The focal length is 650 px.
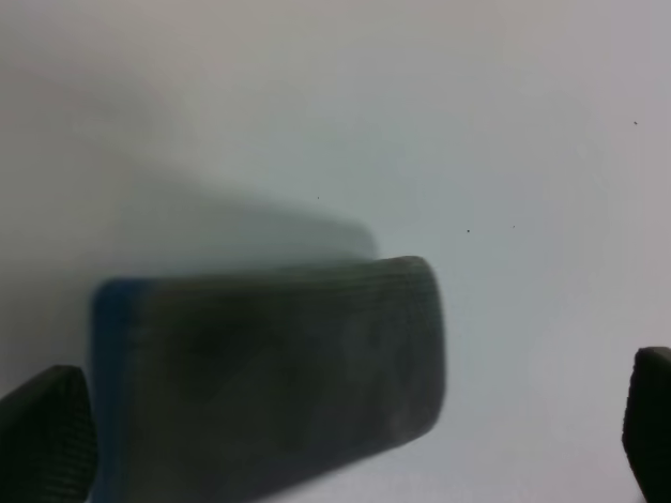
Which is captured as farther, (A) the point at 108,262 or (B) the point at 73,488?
(A) the point at 108,262

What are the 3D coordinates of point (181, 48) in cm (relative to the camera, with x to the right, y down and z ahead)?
(-4.1, -5.4, 17.7)

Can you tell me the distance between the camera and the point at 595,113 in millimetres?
268

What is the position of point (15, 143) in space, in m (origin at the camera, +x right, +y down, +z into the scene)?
(-0.076, -0.025, 0.157)

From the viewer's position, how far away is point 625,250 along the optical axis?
281 mm

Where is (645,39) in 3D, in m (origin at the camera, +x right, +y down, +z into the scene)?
(0.134, -0.092, 0.284)

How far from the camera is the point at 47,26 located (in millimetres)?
159

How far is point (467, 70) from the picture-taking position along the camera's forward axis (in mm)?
231

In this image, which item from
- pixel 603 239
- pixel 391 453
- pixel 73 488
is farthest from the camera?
pixel 603 239

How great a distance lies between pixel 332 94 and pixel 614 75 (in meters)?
0.139

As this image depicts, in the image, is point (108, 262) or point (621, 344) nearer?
point (108, 262)

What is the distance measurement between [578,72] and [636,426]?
183mm

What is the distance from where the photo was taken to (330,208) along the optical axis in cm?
20.3

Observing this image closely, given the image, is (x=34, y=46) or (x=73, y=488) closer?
(x=73, y=488)

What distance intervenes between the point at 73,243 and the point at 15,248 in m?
0.013

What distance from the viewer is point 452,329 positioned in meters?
0.231

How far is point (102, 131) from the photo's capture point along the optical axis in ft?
0.547

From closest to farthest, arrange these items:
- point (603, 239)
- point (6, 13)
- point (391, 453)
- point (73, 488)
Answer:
1. point (73, 488)
2. point (6, 13)
3. point (391, 453)
4. point (603, 239)

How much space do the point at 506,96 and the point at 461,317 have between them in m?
0.083

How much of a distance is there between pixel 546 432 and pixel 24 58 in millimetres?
220

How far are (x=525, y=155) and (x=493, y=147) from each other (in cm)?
1.7

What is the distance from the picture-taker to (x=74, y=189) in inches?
6.44

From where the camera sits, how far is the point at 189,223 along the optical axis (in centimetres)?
17.9
